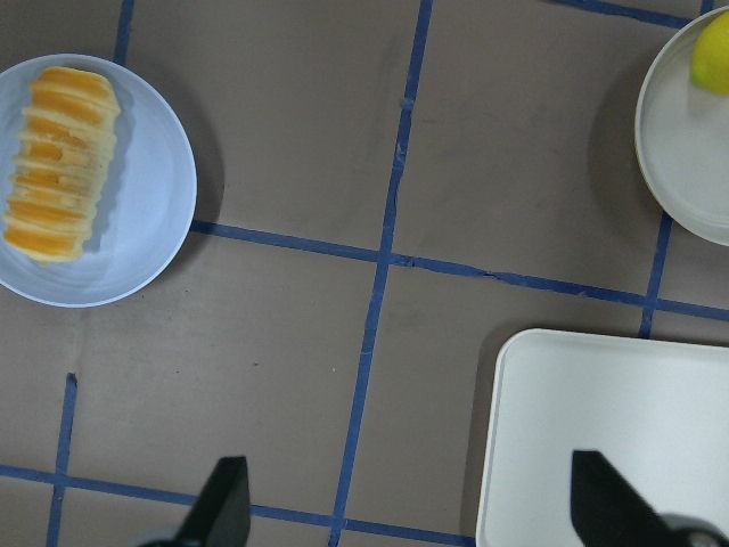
required TCP move to reach the bread located at (x=56, y=164):
left 9.6 inches, up 4.4 inches, forward 9.8 inches
